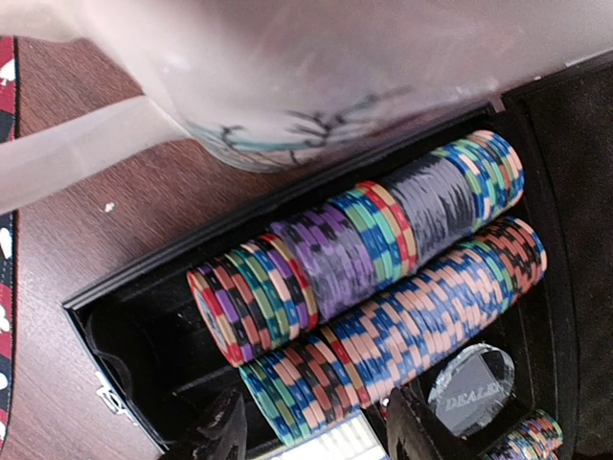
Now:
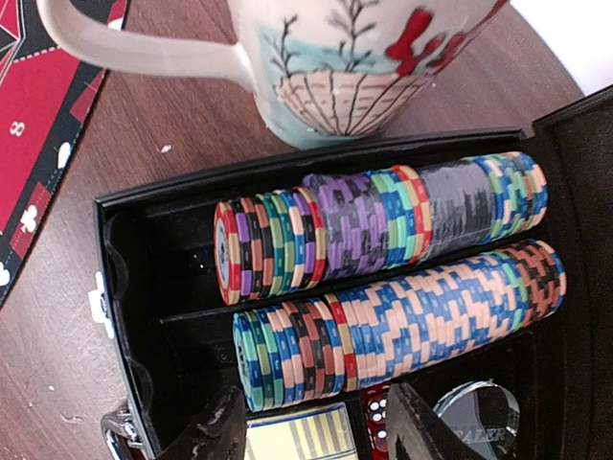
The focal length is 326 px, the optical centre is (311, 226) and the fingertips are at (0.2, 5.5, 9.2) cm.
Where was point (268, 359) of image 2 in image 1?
[289, 412]
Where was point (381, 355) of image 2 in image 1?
[388, 379]
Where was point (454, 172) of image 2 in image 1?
[429, 180]
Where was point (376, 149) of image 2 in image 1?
[343, 171]
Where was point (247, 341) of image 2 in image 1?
[265, 401]
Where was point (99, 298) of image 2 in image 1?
[108, 394]
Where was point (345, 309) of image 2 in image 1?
[346, 347]
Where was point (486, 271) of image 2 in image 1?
[471, 271]
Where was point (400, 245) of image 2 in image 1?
[388, 276]
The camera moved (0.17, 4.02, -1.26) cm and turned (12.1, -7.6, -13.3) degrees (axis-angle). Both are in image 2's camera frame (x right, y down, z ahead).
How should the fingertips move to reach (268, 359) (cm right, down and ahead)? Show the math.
Match in image 1: (289, 412)
Lens distortion: too large to triangulate
Depth by eye: about 10.1 cm
Right of the camera: about -1.4 cm
Down from the camera: about 4.4 cm
From the fingertips = (right, down, depth) - fingertips = (-1.4, 4.4, 10.1) - (0.2, 5.5, 9.2) = (-1.6, -1.1, 0.9) cm
Between the fingers? maybe
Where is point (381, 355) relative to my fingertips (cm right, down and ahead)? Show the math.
Match in image 1: (388, 379)
Lens distortion: too large to triangulate
Depth by eye: about 10.3 cm
Right of the camera: about 2.4 cm
Down from the camera: about 4.3 cm
From the fingertips = (right, down, depth) - fingertips = (2.4, 4.3, 10.3) - (0.2, 5.5, 9.2) = (2.2, -1.2, 1.1) cm
Between the fingers? maybe
